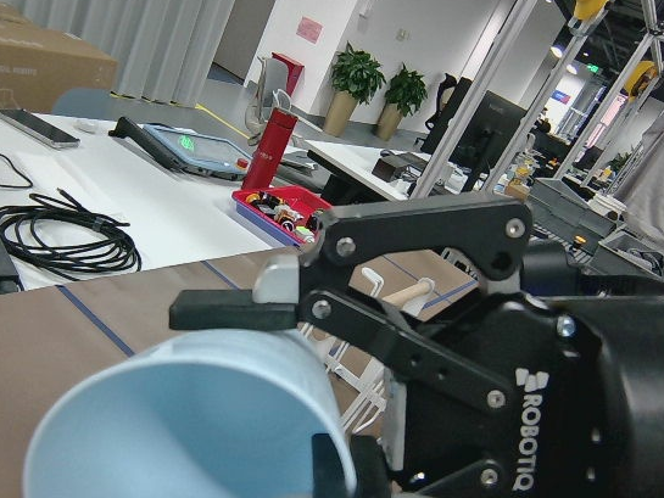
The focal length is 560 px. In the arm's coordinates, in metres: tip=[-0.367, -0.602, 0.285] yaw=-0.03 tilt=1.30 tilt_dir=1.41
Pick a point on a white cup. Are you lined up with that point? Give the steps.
White cup: at (190, 431)
Going straight down, the gripper lands: below the picture
Error right in the picture: about -0.044 m
Error up in the picture: about 0.032 m
Picture right, in the arm's axes = (cos(yaw), sin(yaw)) = (cos(-0.03), sin(-0.03)) = (1.000, -0.030)
Picture up, in the arm's axes = (-sin(yaw), cos(yaw)) = (0.030, 1.000)
Move = error right * picture right + error up * picture up = -0.044 * (1.000, -0.030) + 0.032 * (0.030, 1.000) = (-0.043, 0.033) m
Goal = tip + move = (-0.367, -0.602) + (-0.043, 0.033) = (-0.410, -0.569) m
Distance to move = sqrt((-0.043)^2 + 0.033^2) = 0.054 m
Lined up (within 0.02 m)? 0.054 >= 0.02, so no
